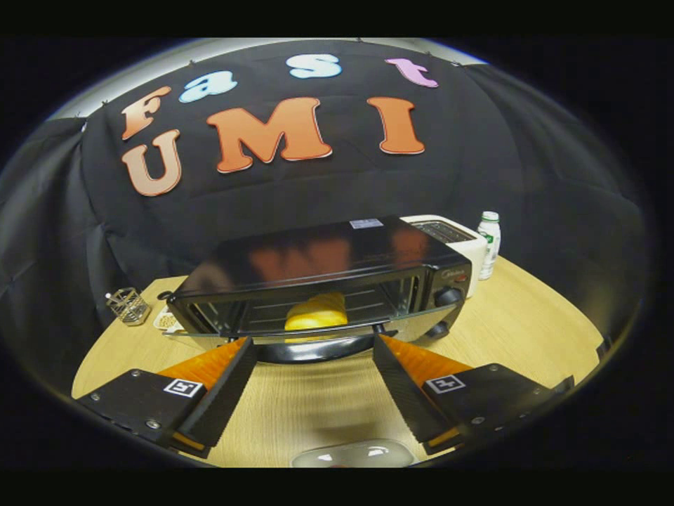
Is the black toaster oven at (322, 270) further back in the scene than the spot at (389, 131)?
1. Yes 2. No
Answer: 2
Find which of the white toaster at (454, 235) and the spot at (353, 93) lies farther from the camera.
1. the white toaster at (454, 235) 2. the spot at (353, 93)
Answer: 2
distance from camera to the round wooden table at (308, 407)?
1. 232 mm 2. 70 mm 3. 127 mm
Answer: 1
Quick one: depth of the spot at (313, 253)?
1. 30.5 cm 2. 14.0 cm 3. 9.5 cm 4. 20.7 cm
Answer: 1
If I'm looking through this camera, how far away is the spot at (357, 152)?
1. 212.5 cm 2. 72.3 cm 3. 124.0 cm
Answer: 2
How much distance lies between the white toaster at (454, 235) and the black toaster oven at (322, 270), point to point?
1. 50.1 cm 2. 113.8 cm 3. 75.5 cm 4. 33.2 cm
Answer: 4
